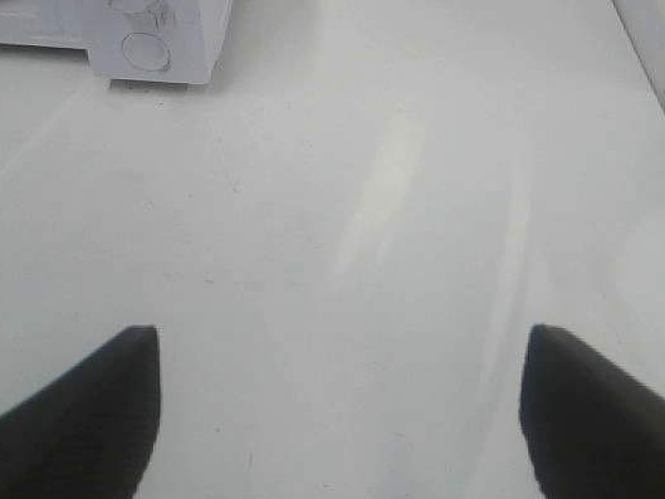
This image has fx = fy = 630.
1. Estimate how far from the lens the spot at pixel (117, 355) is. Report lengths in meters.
0.103 m
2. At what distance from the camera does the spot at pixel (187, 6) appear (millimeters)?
446 mm
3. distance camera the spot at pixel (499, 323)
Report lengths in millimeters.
405 mm
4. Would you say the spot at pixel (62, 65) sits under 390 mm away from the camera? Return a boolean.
false
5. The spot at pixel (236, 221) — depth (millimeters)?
446 mm
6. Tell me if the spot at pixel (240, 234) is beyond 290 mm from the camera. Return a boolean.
true
